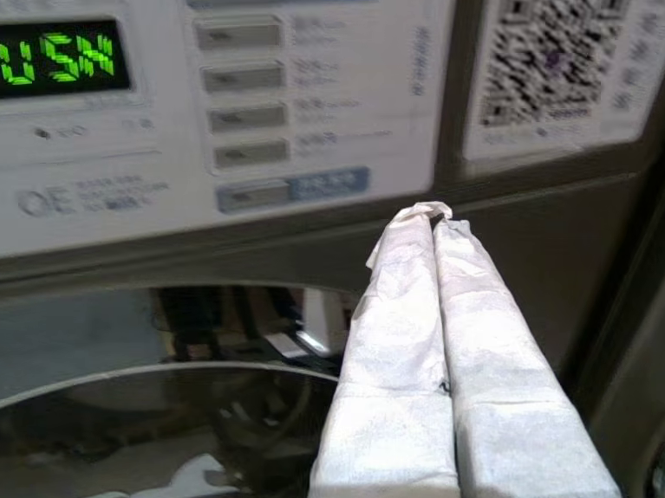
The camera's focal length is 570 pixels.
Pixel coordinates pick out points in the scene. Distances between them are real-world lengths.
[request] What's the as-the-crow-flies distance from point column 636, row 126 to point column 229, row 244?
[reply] Roughly 0.210 meters.
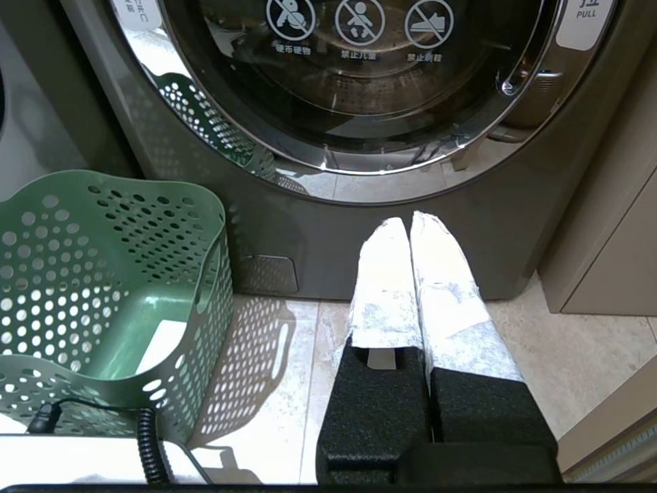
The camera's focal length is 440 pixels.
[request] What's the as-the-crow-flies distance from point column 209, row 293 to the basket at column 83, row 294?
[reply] Roughly 0.272 meters.
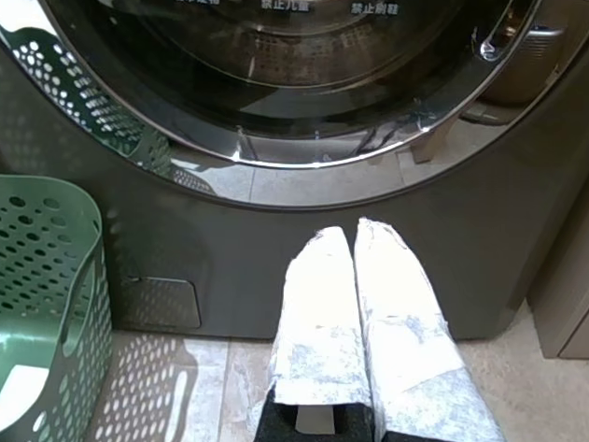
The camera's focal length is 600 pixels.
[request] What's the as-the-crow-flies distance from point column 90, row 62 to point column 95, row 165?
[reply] Roughly 0.136 meters.
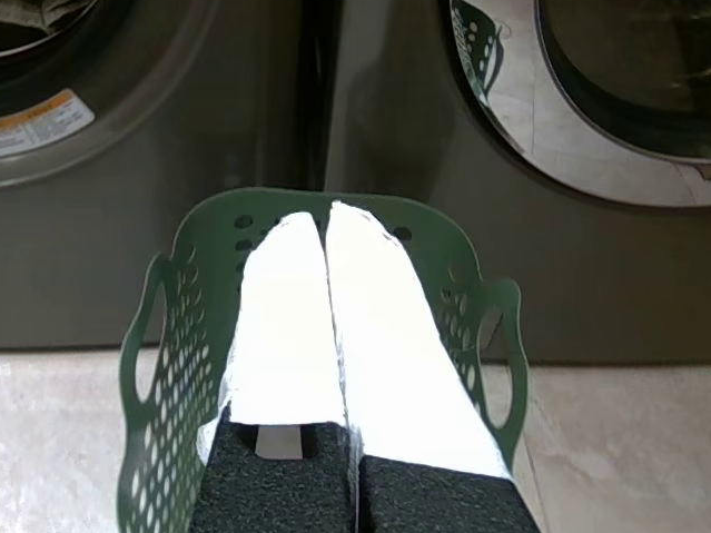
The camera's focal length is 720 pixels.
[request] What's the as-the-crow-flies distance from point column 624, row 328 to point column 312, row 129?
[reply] Roughly 0.467 meters.
